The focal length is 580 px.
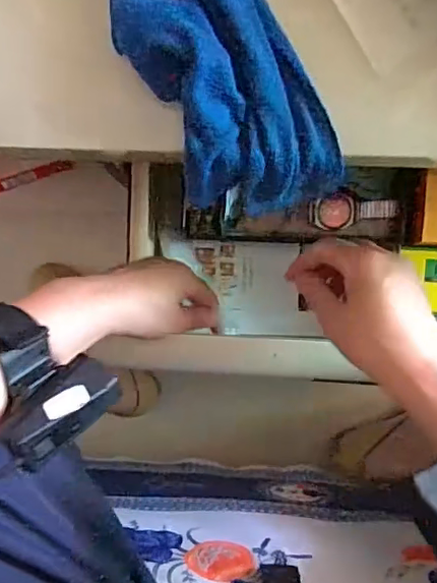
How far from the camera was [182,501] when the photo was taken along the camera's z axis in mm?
588

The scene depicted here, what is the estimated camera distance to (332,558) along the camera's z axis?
0.477m

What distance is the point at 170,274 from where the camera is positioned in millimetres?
444

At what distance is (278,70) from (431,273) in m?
0.262

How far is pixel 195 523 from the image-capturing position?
535 millimetres

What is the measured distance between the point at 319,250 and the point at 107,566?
269mm

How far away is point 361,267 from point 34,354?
0.705 feet

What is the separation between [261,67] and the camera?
32.2cm

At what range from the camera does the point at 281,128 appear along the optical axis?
32.8 cm

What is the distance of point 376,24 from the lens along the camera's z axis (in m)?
0.334

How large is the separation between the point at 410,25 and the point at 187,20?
123 millimetres

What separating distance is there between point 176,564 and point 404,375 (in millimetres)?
258

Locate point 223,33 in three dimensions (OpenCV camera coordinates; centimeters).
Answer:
(0.1, -13.4, 31.7)

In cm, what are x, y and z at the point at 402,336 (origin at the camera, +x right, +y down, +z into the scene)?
(11.3, 3.0, 35.8)

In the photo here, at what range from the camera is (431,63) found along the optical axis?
331 millimetres

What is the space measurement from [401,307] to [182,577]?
0.904ft

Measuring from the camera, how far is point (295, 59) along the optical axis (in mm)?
326

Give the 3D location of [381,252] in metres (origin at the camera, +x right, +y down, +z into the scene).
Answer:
(0.106, -0.023, 0.387)
